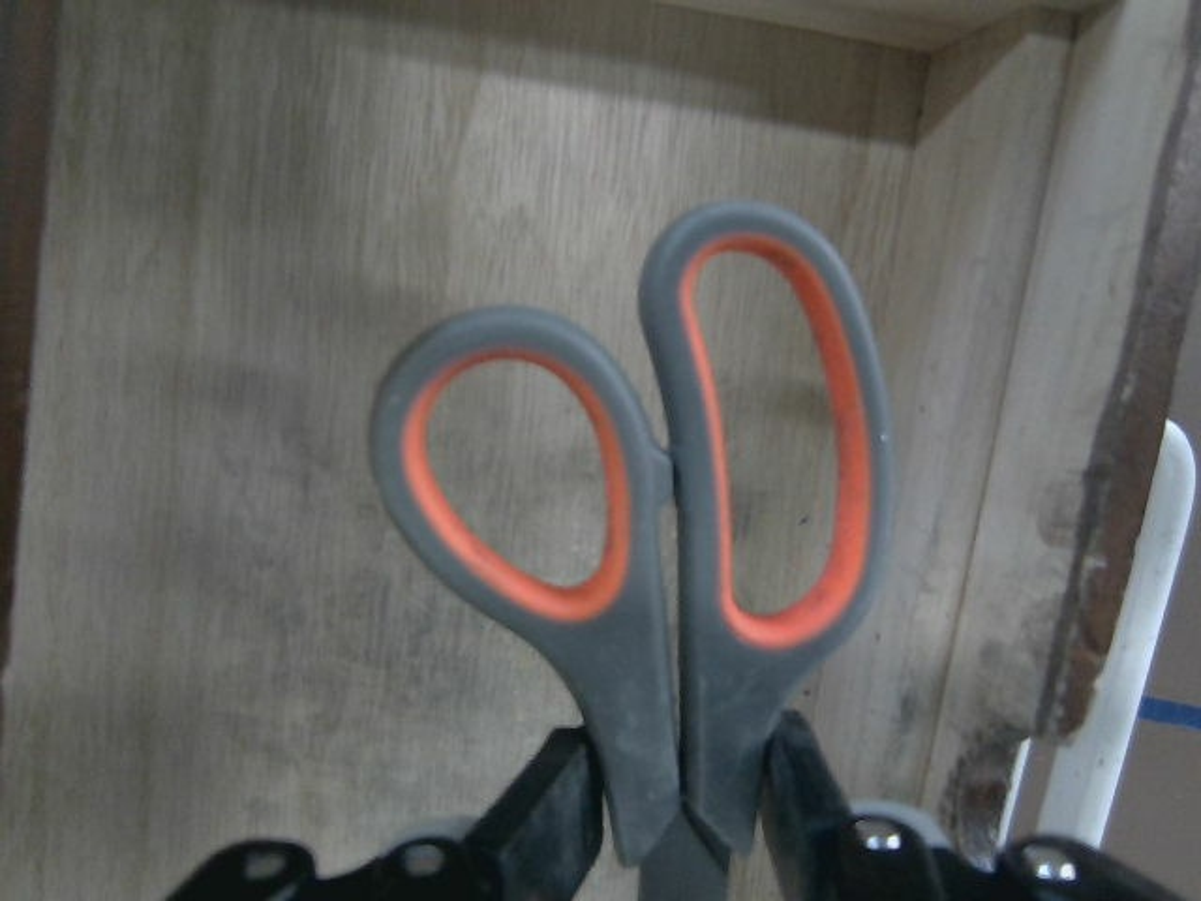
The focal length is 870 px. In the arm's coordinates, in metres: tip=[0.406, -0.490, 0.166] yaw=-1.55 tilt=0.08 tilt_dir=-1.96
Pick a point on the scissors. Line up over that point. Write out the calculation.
Scissors: at (597, 629)
Where the gripper would land: (669, 767)
Offset right in the image ≈ -0.013 m
Offset up in the image ≈ 0.035 m
Image right, in the arm's axes = (cos(yaw), sin(yaw)) = (cos(-1.55), sin(-1.55)) = (0.021, -1.000)
Image up, in the arm's axes = (-sin(yaw), cos(yaw)) = (1.000, 0.021)
Move = offset right · image right + offset up · image up = -0.013 · (0.021, -1.000) + 0.035 · (1.000, 0.021) = (0.035, 0.014) m
Goal = tip + move = (0.406, -0.490) + (0.035, 0.014) = (0.441, -0.476) m
Length of the move = √(0.035² + 0.014²) = 0.038 m
Already lined up (within 0.02 m)? 0.038 ≥ 0.02, so no
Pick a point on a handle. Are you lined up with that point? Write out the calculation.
Handle: at (744, 657)
Where the gripper would land: (669, 767)
Offset right in the image ≈ 0.009 m
Offset up in the image ≈ 0.030 m
Image right, in the arm's axes = (cos(yaw), sin(yaw)) = (cos(-1.55), sin(-1.55)) = (0.021, -1.000)
Image up, in the arm's axes = (-sin(yaw), cos(yaw)) = (1.000, 0.021)
Move = offset right · image right + offset up · image up = 0.009 · (0.021, -1.000) + 0.030 · (1.000, 0.021) = (0.030, -0.008) m
Goal = tip + move = (0.406, -0.490) + (0.030, -0.008) = (0.436, -0.498) m
Length of the move = √(0.030² + (-0.008)²) = 0.031 m
Lined up (within 0.02 m)? 0.031 ≥ 0.02, so no
